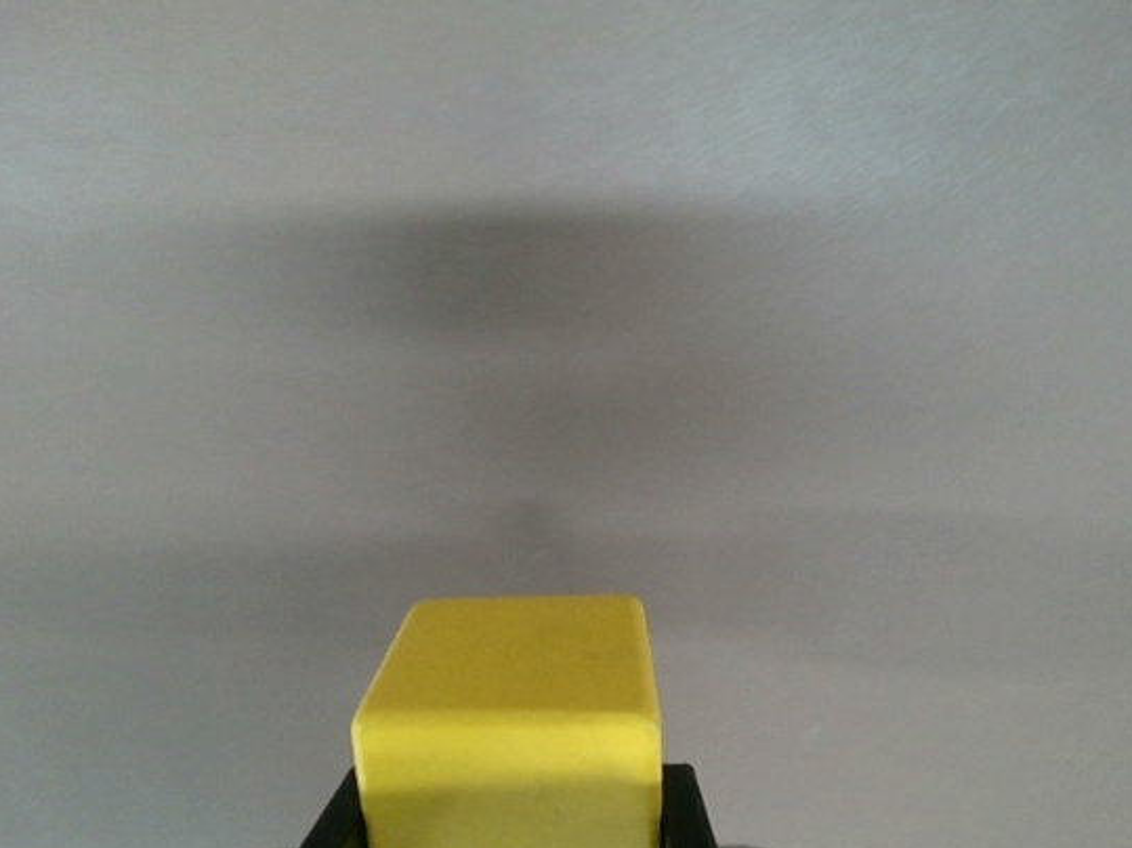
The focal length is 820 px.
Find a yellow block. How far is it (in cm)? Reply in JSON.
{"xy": [507, 733], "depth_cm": 12.8}
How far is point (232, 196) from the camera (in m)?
0.236
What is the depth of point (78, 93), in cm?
23.0
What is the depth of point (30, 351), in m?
0.260
